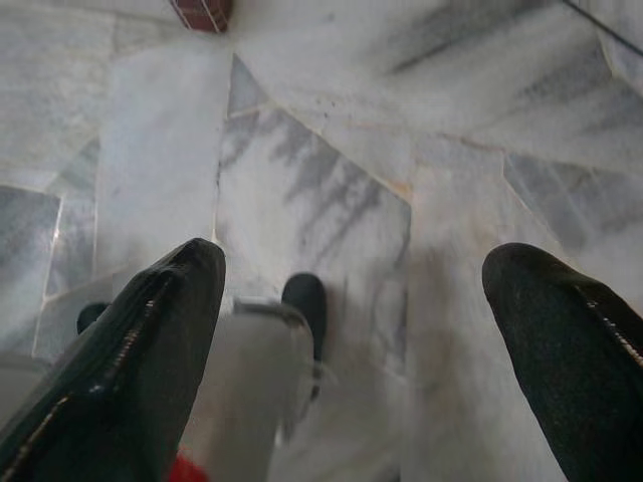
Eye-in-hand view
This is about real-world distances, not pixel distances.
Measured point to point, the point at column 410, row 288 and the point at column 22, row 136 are 0.693 m apart.
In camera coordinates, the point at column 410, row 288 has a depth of 0.631 m.
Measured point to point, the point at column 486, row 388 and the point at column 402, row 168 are 0.360 m apart.
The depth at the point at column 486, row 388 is 0.613 m.
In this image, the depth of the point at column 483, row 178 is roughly 0.639 m.
